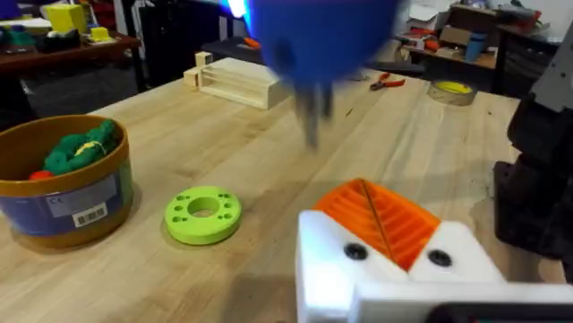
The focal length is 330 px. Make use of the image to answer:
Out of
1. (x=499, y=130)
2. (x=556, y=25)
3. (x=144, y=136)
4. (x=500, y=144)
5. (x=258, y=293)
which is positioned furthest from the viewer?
(x=556, y=25)

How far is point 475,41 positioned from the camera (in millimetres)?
1780

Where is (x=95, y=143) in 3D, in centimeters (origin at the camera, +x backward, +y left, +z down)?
(-34.2, 19.8, -2.3)

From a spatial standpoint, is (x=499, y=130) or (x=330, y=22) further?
(x=499, y=130)

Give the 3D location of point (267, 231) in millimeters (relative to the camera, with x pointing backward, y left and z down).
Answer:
(-388, 20, 80)

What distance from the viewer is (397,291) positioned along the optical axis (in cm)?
8.6

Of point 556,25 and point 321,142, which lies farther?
point 556,25

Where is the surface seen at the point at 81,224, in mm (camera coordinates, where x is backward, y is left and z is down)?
(-333, 207, 61)

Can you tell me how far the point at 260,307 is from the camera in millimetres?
307

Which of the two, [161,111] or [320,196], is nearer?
[320,196]

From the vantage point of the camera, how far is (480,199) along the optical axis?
1.532 feet

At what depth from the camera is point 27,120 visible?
1.311m

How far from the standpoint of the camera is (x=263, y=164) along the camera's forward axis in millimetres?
508

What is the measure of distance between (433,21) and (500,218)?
212.0 cm

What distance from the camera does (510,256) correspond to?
38.0 cm

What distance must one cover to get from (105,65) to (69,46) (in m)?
2.431

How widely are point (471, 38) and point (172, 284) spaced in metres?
2.041

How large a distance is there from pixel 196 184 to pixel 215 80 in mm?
359

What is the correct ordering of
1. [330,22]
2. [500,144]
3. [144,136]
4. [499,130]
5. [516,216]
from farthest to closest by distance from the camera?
[499,130], [500,144], [144,136], [516,216], [330,22]

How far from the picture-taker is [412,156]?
1.826 ft

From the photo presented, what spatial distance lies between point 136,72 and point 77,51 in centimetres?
103.6

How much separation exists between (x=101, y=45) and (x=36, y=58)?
0.244 metres

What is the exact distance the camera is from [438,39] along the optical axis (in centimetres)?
203.0
